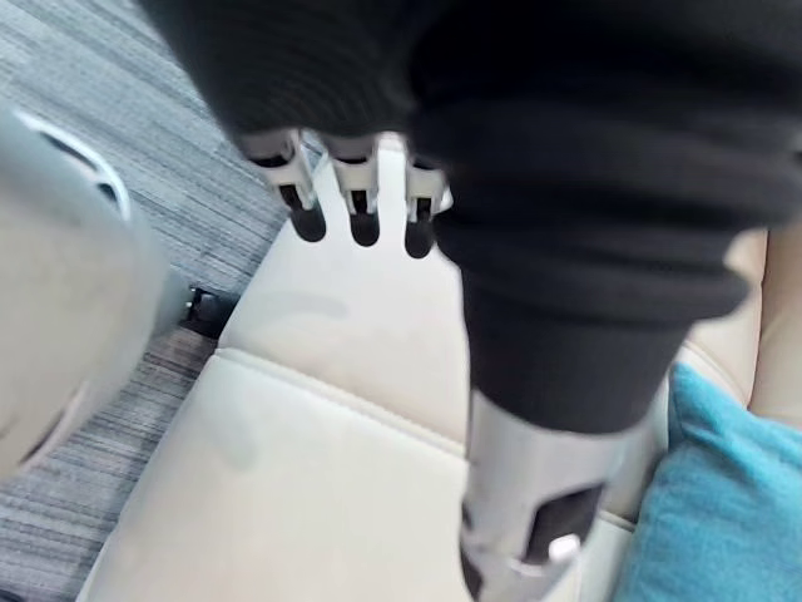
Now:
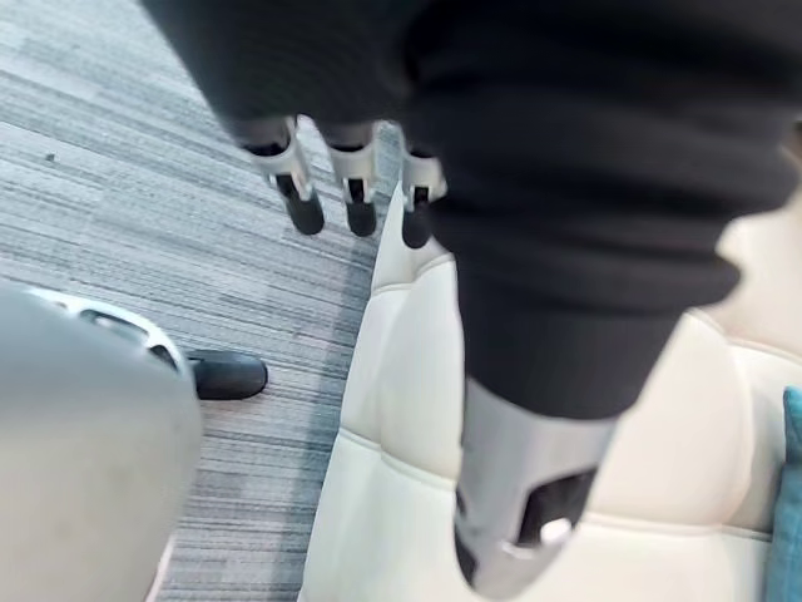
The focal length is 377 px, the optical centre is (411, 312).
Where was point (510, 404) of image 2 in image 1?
on the gripper
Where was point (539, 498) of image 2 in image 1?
on the gripper
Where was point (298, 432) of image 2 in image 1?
[182, 356]
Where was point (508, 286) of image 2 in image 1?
on the gripper
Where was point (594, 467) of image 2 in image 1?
on the gripper
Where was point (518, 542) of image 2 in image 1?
on the gripper
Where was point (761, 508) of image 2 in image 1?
[630, 492]
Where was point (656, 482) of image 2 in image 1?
hidden
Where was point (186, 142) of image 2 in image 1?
[135, 33]
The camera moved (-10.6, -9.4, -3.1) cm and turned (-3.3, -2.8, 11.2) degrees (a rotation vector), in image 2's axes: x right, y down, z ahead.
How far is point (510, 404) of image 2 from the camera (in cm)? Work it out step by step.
Match in image 1: it moves with the camera, so can't triangulate
Estimated depth ≈ 6.3 cm
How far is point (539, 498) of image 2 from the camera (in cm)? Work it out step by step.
Match in image 1: it moves with the camera, so can't triangulate
Estimated depth ≈ 6.9 cm
